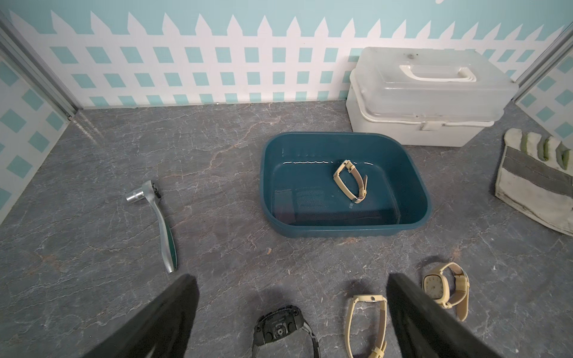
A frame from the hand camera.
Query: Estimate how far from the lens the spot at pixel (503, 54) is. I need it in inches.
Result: 20.9 inches
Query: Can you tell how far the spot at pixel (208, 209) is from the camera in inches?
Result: 12.9 inches
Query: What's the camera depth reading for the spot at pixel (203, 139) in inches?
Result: 16.3 inches
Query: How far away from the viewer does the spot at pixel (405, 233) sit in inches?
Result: 12.9 inches
